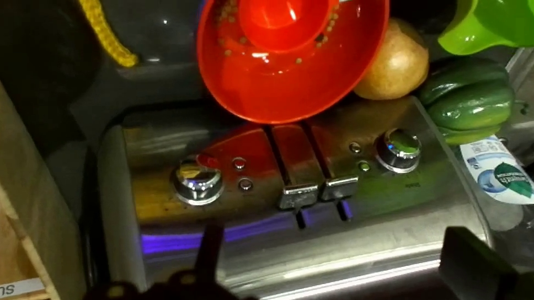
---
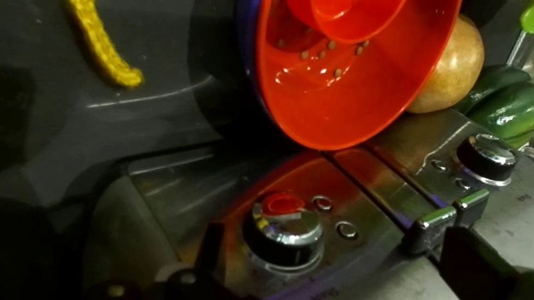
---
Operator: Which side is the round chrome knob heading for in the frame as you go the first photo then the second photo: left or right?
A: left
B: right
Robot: A
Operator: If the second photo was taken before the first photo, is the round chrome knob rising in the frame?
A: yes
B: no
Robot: A
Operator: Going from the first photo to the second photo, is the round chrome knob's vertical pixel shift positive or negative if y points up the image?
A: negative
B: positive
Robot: A
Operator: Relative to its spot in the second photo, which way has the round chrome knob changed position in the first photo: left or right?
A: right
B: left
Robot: A
